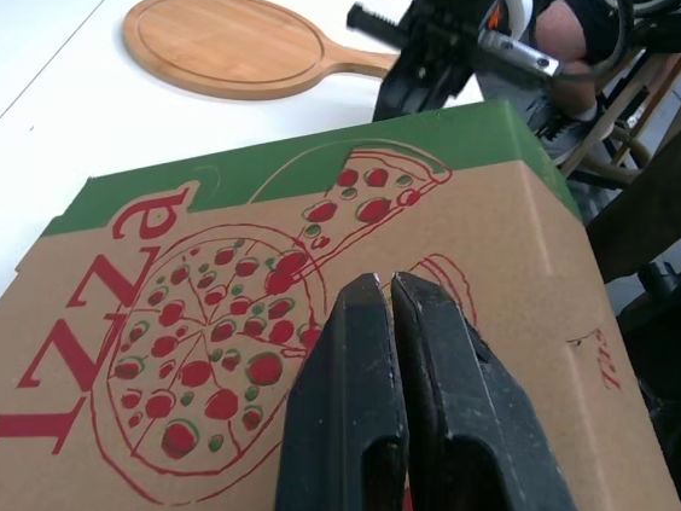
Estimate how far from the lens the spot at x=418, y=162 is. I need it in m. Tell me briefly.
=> Looks like 0.156 m.
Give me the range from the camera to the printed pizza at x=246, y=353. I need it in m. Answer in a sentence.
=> It's about 0.132 m away.
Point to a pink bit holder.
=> No pink bit holder in view, so I can't say.
